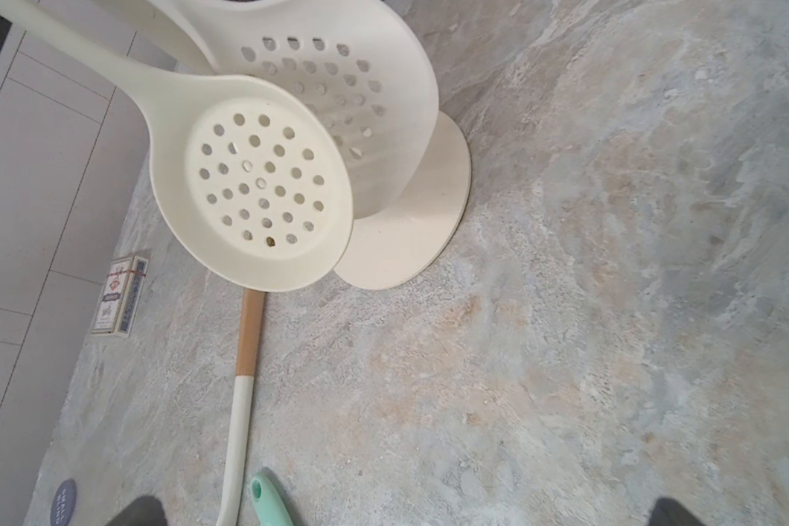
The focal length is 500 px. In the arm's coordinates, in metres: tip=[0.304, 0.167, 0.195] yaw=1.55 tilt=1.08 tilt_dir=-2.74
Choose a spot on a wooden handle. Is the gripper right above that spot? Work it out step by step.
Wooden handle: pixel (252, 312)
Going straight down, the gripper lands at: (654, 514)
Error right in the picture ≈ -0.293 m
Error up in the picture ≈ 0.139 m
Picture right, in the arm's axes = (cos(yaw), sin(yaw)) = (cos(1.55), sin(1.55)) = (0.021, 1.000)
Picture up, in the arm's axes = (-sin(yaw), cos(yaw)) = (-1.000, 0.021)
Move = error right * picture right + error up * picture up = -0.293 * (0.021, 1.000) + 0.139 * (-1.000, 0.021) = (-0.145, -0.290) m
Goal = tip + move = (0.304, 0.167) + (-0.145, -0.290) = (0.159, -0.123) m
Length of the move = sqrt((-0.145)^2 + (-0.290)^2) = 0.324 m
Lined up (within 0.02 m)? 0.324 >= 0.02, so no
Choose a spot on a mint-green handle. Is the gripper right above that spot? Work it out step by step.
Mint-green handle: pixel (267, 501)
Going straight down, the gripper lands at: (654, 514)
Error right in the picture ≈ -0.255 m
Error up in the picture ≈ 0.004 m
Picture right, in the arm's axes = (cos(yaw), sin(yaw)) = (cos(1.55), sin(1.55)) = (0.021, 1.000)
Picture up, in the arm's axes = (-sin(yaw), cos(yaw)) = (-1.000, 0.021)
Move = error right * picture right + error up * picture up = -0.255 * (0.021, 1.000) + 0.004 * (-1.000, 0.021) = (-0.009, -0.255) m
Goal = tip + move = (0.304, 0.167) + (-0.009, -0.255) = (0.295, -0.088) m
Length of the move = sqrt((-0.009)^2 + (-0.255)^2) = 0.255 m
Lined up (within 0.02 m)? 0.255 >= 0.02, so no
